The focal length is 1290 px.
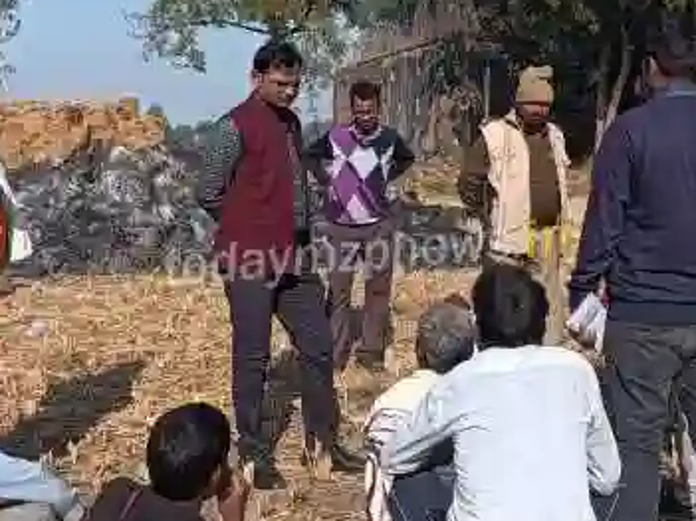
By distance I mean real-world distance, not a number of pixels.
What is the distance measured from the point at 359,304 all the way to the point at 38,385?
296 cm

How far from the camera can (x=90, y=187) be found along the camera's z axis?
14.9 m

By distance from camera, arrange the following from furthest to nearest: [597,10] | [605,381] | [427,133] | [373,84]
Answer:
[427,133] > [597,10] > [373,84] > [605,381]

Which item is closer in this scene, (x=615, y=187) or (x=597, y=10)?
(x=615, y=187)

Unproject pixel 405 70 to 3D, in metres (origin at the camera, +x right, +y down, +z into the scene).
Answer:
(1.29, -4.23, 28.81)

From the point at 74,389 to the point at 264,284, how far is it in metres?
2.44

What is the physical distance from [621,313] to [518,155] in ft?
8.72

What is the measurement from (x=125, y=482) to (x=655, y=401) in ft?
5.74

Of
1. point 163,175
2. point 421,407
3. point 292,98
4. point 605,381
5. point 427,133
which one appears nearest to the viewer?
point 421,407

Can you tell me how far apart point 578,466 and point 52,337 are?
19.3 feet

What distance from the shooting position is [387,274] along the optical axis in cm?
775

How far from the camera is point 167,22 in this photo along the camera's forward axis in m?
35.2

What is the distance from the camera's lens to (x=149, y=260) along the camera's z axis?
42.2 ft

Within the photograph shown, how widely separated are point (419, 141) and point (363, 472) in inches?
860

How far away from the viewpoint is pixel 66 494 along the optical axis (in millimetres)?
4113

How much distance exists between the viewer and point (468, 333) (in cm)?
435

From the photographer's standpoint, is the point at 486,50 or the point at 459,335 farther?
the point at 486,50

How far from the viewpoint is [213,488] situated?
3438mm

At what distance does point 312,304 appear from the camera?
18.5 ft

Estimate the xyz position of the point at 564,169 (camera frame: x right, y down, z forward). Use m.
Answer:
(1.18, -0.50, 6.99)

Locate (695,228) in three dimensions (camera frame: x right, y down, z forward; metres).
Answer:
(1.12, -0.10, 4.10)

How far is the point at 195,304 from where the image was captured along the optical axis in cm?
1012

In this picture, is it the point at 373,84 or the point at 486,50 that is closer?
the point at 373,84
